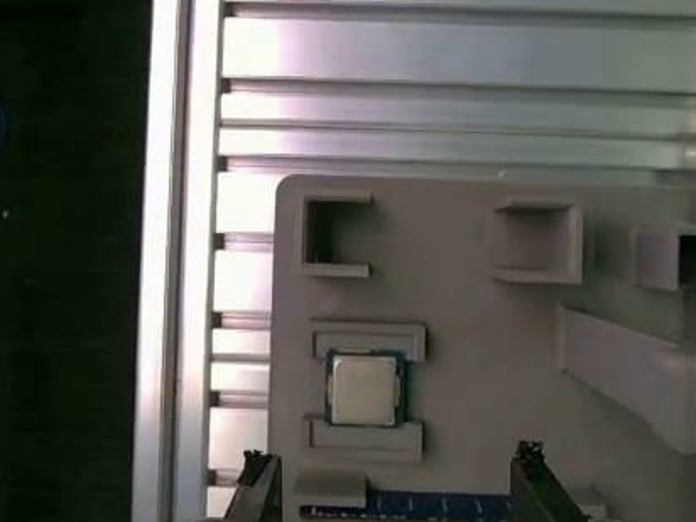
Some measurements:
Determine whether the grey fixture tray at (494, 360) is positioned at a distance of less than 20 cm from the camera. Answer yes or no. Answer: no
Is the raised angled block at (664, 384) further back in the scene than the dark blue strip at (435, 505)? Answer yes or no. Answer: no
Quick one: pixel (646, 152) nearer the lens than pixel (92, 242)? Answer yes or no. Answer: yes
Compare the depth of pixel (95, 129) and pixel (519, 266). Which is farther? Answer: pixel (95, 129)
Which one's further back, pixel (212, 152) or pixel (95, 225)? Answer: pixel (95, 225)
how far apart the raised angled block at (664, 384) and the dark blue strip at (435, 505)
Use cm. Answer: 15.5 cm
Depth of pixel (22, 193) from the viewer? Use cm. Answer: 119.3 cm
